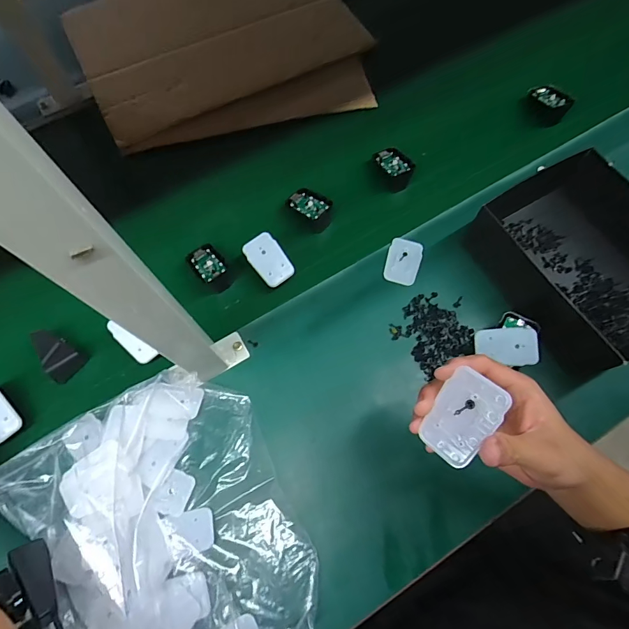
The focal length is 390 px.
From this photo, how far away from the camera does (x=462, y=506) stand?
1.374ft

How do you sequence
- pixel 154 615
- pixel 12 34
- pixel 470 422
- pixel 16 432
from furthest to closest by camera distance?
pixel 12 34 → pixel 16 432 → pixel 154 615 → pixel 470 422

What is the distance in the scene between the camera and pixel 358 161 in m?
0.60

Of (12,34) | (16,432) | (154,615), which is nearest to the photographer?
(154,615)

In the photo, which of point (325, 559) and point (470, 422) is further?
point (325, 559)

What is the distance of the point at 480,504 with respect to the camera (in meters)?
0.41

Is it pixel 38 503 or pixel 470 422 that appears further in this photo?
pixel 38 503

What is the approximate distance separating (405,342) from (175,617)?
387 mm

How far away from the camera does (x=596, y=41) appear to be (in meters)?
0.66

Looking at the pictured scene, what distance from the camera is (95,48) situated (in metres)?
0.69

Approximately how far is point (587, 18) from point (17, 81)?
1014 mm

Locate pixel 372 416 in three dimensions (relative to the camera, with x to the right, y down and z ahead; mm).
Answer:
(71, 125, 476)

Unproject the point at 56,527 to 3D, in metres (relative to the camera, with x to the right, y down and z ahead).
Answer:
(-0.271, 0.224, 0.408)

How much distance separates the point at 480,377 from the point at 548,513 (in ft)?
0.59

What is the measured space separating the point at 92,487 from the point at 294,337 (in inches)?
10.91

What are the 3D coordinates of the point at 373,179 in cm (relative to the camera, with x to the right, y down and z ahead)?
(8.9, -20.4, 58.6)

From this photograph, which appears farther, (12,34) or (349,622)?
(12,34)

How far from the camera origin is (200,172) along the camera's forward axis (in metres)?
0.64

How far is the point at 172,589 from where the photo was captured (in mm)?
397

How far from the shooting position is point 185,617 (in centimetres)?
38.8

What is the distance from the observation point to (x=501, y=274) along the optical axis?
1.668ft

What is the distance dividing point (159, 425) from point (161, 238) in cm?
28.8

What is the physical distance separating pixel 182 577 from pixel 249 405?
18.6 cm
